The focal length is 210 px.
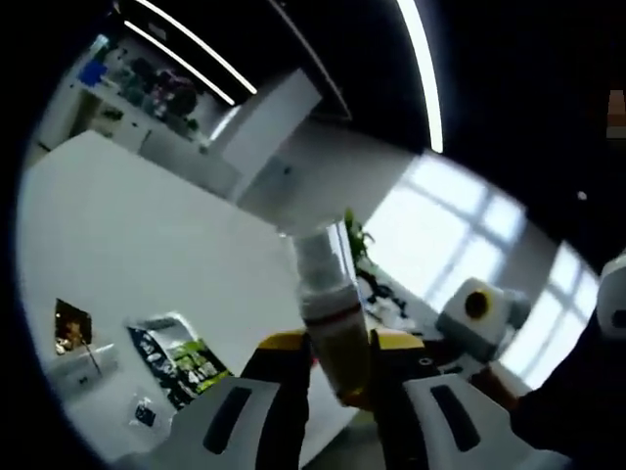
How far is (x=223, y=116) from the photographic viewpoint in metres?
3.77

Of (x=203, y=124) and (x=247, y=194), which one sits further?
(x=203, y=124)

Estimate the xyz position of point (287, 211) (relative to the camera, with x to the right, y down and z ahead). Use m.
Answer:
(-0.670, -0.439, 2.951)

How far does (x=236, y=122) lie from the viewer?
2.15 metres

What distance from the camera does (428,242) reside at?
7.230ft

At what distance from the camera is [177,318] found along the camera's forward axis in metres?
0.24

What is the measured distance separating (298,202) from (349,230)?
195.9 centimetres

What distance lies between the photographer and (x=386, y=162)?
259.1 cm

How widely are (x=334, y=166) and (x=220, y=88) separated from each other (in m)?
3.59

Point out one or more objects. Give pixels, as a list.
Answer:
- white table (138, 255)

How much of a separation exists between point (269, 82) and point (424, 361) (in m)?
3.18

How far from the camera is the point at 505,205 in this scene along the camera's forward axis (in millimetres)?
1883

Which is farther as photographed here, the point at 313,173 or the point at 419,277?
the point at 313,173

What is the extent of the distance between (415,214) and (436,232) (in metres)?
0.33

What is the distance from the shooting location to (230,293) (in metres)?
0.42

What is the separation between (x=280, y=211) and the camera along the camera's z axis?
299.2 centimetres

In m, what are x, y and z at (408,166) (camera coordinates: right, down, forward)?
(0.981, -0.970, 2.472)

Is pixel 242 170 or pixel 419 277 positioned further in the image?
pixel 242 170
